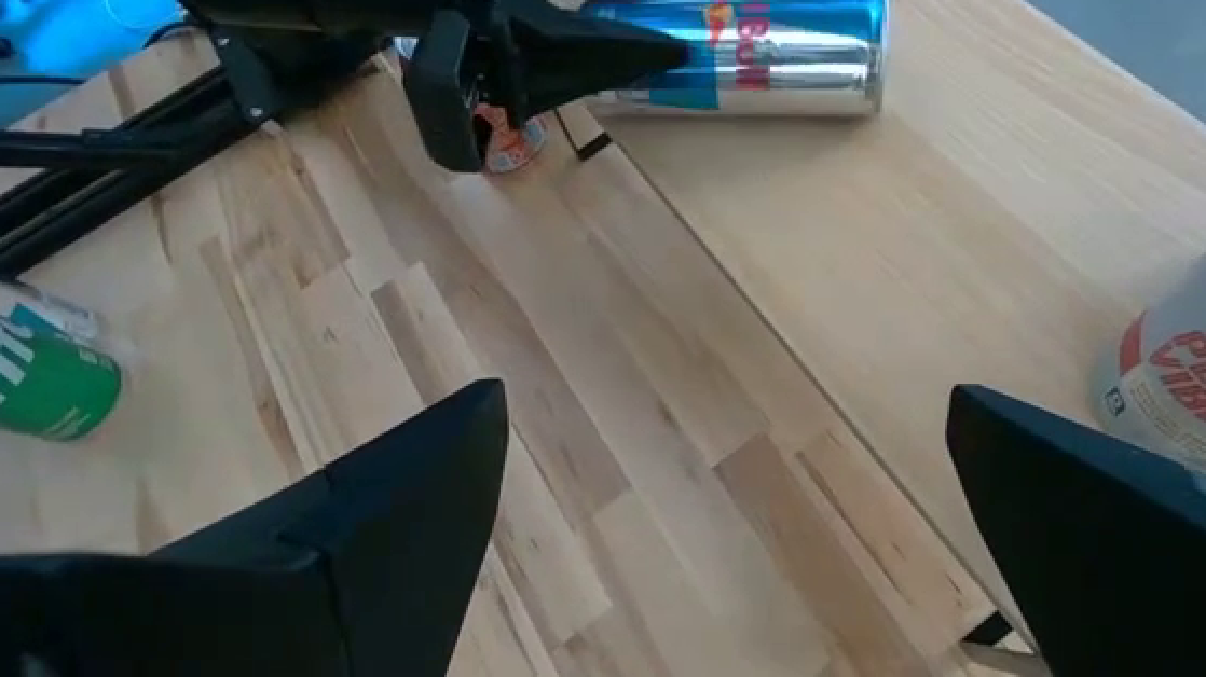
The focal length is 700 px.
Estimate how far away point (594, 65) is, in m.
0.288
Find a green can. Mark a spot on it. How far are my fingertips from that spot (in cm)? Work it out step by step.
Where the fingertips would meet: at (748, 407), depth ≈ 10.9 cm
Green can: at (50, 382), depth ≈ 45.4 cm
Ahead = object depth - fingertip depth = 45.4 - 10.9 = 34.5 cm
Right of the fingertips ≈ -42.4 cm
Down from the fingertips ≈ 4.4 cm
Total distance = √(ahead² + right² + down²) = √(34.5² + (-42.4)² + 4.4²) = 54.8 cm
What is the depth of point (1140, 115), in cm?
29.4
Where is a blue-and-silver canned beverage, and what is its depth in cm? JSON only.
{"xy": [788, 48], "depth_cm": 28.6}
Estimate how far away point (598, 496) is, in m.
0.416
